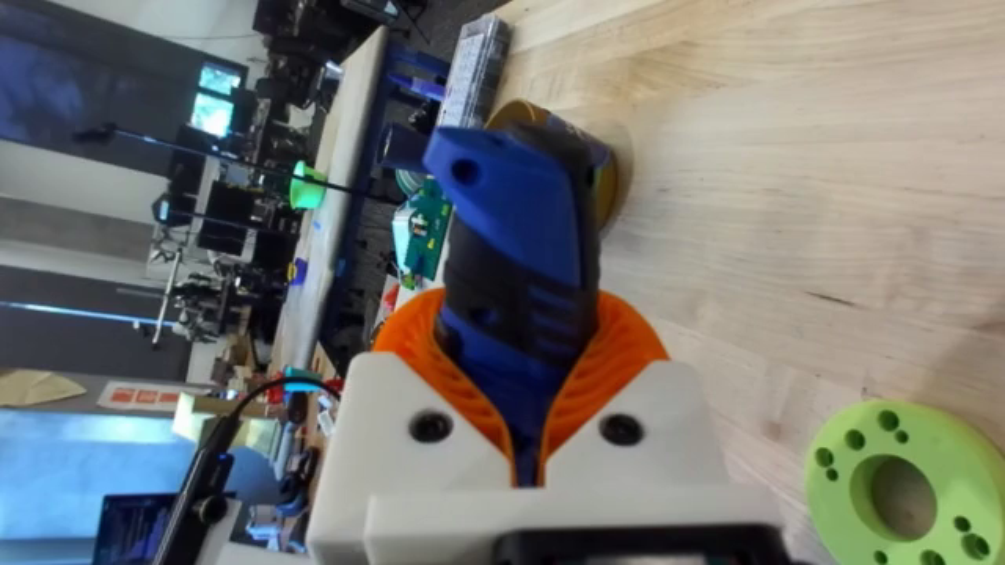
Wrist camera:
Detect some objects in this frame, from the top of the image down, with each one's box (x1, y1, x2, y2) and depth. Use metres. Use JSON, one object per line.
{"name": "computer monitor", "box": [199, 61, 242, 96], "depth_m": 4.407}
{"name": "computer monitor", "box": [190, 93, 234, 138], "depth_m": 4.392}
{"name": "lime green plastic ring", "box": [806, 400, 1005, 565], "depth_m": 0.244}

